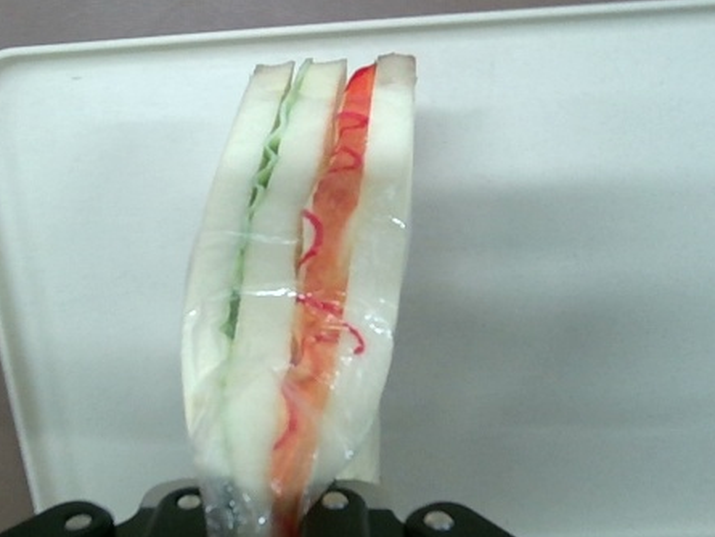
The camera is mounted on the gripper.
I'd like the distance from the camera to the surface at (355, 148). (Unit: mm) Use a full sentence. The range from the camera to the surface at (355, 148) is 158 millimeters.
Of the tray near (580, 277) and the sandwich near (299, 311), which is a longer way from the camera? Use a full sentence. Depth comparison of the tray near (580, 277) and the sandwich near (299, 311): the farther is the tray.
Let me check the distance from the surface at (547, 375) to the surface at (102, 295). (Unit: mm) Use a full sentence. The distance from the surface at (547, 375) to the surface at (102, 295) is 215 millimeters.
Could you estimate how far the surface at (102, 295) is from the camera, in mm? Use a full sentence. The range from the camera to the surface at (102, 295) is 290 millimeters.
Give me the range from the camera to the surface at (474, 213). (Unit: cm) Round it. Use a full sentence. The camera sees the surface at (474, 213) at a depth of 28 centimeters.
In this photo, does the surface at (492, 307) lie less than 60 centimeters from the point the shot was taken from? Yes
